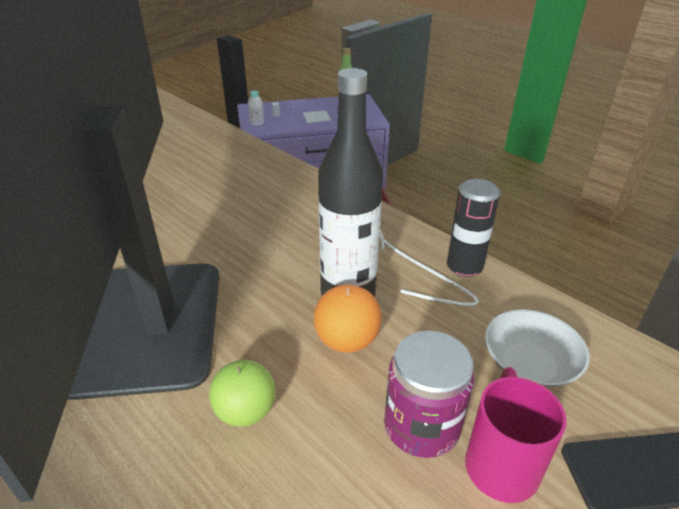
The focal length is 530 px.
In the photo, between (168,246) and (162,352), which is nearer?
(162,352)

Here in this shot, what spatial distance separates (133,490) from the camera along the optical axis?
51.0cm

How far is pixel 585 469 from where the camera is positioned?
20.50 inches

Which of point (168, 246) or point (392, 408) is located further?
point (168, 246)

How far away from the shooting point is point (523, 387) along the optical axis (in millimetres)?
505

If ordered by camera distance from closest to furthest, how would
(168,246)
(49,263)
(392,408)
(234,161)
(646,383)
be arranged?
(49,263)
(392,408)
(646,383)
(168,246)
(234,161)

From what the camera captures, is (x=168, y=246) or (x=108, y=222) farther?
(x=168, y=246)

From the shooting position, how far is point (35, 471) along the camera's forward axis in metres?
0.364

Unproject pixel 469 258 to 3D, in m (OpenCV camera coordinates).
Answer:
(0.179, 0.005, 0.734)

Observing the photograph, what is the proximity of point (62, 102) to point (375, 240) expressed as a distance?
363mm

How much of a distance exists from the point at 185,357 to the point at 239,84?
2.213 metres

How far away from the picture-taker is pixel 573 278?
2.138 meters

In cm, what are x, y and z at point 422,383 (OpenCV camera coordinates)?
(7.5, 11.5, 47.7)

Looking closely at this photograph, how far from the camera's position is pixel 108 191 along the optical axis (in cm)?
52.8

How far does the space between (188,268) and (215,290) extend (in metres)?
0.065

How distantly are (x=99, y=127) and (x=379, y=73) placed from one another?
2.146m

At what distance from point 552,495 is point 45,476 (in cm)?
49.0

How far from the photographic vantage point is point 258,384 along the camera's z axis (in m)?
0.539

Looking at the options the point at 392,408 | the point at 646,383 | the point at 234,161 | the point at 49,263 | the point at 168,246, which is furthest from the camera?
the point at 234,161

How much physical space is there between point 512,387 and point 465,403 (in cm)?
5.0

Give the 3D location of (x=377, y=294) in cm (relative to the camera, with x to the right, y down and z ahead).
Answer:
(5.2, 5.4, 73.0)

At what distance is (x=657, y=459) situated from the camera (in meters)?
0.529

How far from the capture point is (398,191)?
104.51 inches
